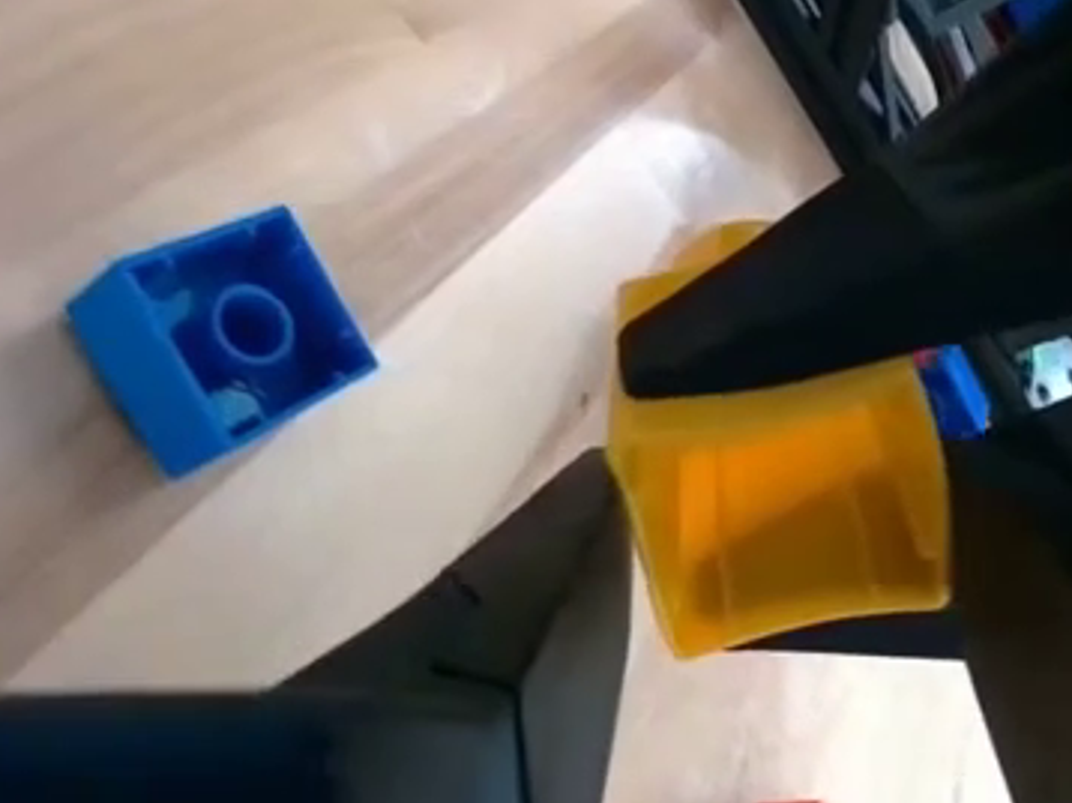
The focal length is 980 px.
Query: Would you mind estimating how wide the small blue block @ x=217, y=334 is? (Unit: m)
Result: About 0.035 m
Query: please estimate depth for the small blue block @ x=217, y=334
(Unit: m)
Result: About 0.141 m
